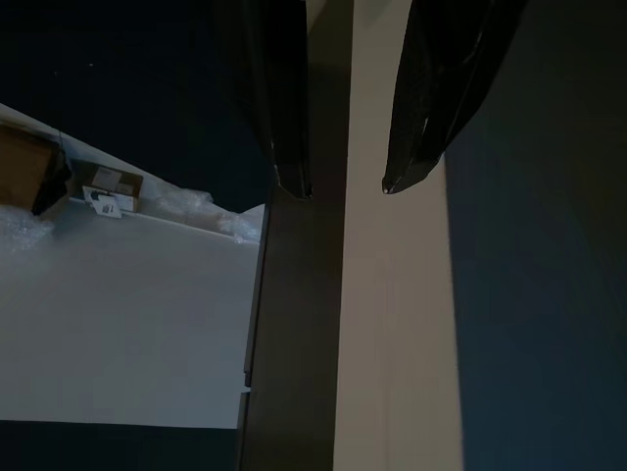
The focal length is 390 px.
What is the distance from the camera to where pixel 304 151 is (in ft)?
0.269

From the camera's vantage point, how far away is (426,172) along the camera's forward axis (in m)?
0.089

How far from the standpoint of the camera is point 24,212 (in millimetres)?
1253

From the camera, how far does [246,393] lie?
2.363 ft

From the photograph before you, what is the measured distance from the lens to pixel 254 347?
72.9 cm

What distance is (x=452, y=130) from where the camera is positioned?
76 mm

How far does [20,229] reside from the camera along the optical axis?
1295 mm

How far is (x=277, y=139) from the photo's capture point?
77mm

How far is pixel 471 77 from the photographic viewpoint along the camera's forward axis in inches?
2.60
